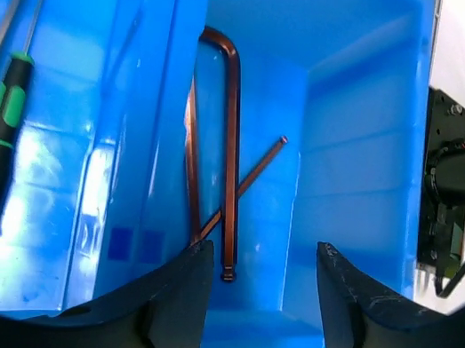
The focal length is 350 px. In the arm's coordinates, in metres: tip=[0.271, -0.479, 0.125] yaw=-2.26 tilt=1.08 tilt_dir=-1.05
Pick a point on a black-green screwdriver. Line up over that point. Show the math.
Black-green screwdriver: at (12, 89)
Going straight down, the gripper lands at: (183, 245)
Offset right in the picture ≈ -0.097 m
Offset up in the picture ≈ 0.080 m
Picture right, in the arm's axes = (cos(yaw), sin(yaw)) = (cos(-2.26), sin(-2.26)) = (-0.636, -0.772)
Picture up, in the arm's axes = (-sin(yaw), cos(yaw)) = (0.772, -0.636)
Move = offset right · picture right + offset up · picture up = -0.097 · (-0.636, -0.772) + 0.080 · (0.772, -0.636) = (0.123, 0.024) m
Target = tip + move = (0.271, -0.479) + (0.123, 0.024) = (0.394, -0.455) m
Distance to move = √(0.123² + 0.024²) = 0.125 m
Lined up before moving (within 0.02 m)? 0.125 ≥ 0.02, so no
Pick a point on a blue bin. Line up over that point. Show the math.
Blue bin: at (334, 64)
Going straight down, the gripper lands at: (183, 245)
Offset right in the picture ≈ 0.104 m
Offset up in the picture ≈ 0.141 m
Picture right, in the arm's axes = (cos(yaw), sin(yaw)) = (cos(-2.26), sin(-2.26)) = (-0.636, -0.772)
Picture up, in the arm's axes = (-sin(yaw), cos(yaw)) = (0.772, -0.636)
Move = offset right · picture right + offset up · picture up = 0.104 · (-0.636, -0.772) + 0.141 · (0.772, -0.636) = (0.043, -0.170) m
Target = tip + move = (0.271, -0.479) + (0.043, -0.170) = (0.314, -0.649) m
Distance to move = √(0.043² + (-0.170)²) = 0.175 m
Lined up before moving (within 0.02 m)? 0.175 ≥ 0.02, so no
